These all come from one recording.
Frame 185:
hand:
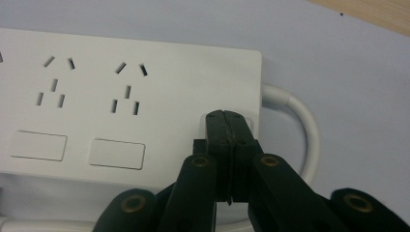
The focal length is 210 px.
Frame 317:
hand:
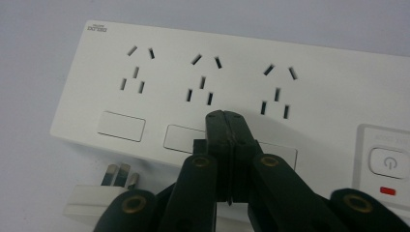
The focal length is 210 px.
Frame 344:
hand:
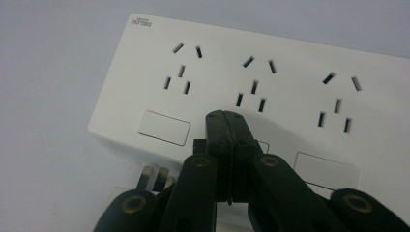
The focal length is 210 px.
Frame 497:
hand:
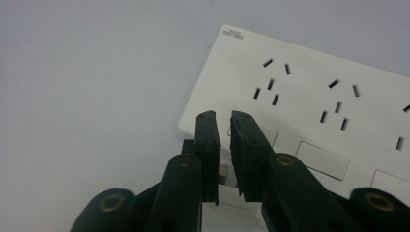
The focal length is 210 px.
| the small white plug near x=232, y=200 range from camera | 119 mm |
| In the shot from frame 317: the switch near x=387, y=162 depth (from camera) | 104 mm |
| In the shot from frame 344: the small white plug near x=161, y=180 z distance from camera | 122 mm |
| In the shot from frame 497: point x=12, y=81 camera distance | 204 mm |
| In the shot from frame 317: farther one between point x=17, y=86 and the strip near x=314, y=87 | Point x=17, y=86 |
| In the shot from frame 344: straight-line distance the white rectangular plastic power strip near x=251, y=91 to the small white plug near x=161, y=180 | 73 mm |
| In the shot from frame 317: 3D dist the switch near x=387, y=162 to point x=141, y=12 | 193 mm |
